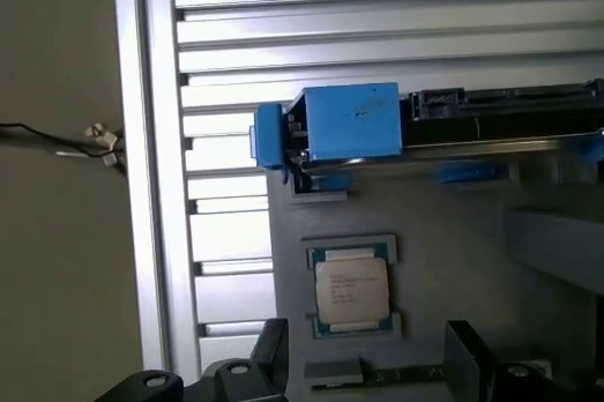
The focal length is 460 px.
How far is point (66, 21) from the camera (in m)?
1.04
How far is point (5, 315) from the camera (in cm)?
107.2
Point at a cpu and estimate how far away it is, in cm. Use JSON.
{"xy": [353, 289], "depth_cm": 26.0}
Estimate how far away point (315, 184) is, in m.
0.26
